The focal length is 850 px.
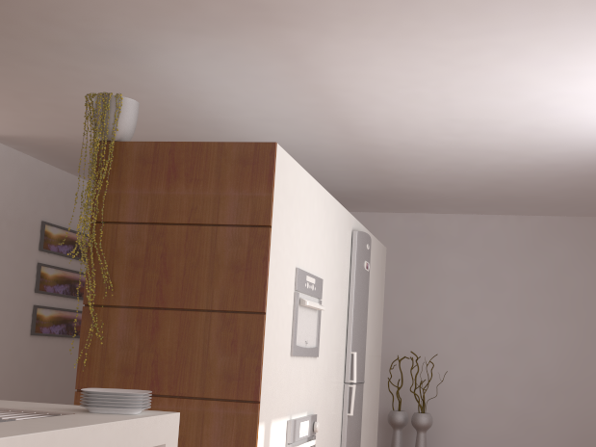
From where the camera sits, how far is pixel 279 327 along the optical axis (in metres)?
4.14

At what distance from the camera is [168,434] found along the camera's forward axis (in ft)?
9.57

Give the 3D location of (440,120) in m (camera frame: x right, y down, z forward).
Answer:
(0.88, -0.63, 5.25)

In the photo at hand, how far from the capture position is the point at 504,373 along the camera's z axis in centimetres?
811

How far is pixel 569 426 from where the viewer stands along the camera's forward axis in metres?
7.88

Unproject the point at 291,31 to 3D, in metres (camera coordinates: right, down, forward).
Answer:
(-0.03, -0.88, 3.98)

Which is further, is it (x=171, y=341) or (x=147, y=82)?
(x=147, y=82)

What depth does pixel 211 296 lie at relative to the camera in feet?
13.0

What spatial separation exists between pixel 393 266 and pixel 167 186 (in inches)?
187

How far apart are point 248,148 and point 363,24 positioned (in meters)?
0.78

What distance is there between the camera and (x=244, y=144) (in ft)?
13.3

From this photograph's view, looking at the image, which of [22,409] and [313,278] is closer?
[22,409]

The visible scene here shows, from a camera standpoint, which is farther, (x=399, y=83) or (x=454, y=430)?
(x=454, y=430)

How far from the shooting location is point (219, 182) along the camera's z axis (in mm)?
4049

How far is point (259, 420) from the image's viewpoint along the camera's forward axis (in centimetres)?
384

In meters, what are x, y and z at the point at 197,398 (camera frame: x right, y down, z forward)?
(-0.46, 0.80, 3.92)

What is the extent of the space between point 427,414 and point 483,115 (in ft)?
12.1

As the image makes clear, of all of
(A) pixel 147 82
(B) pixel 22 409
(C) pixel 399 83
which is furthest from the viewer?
(A) pixel 147 82

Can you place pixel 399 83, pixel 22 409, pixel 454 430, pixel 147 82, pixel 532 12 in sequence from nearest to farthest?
pixel 22 409, pixel 532 12, pixel 399 83, pixel 147 82, pixel 454 430

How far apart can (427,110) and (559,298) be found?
3.78 m

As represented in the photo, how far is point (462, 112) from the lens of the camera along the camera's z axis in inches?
198

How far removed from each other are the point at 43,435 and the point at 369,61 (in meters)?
2.72

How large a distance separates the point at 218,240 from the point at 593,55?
1971 mm
